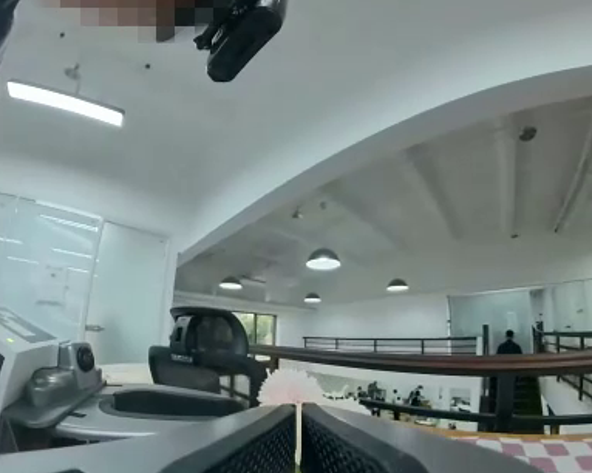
Tell me the distance from the viewpoint to pixel [155, 294].
Answer: ~282 cm
What's the depth to pixel [444, 139]?
Answer: ~296 cm
Which lies at the greater depth: pixel [345, 286] or pixel [422, 348]?
Answer: pixel [345, 286]
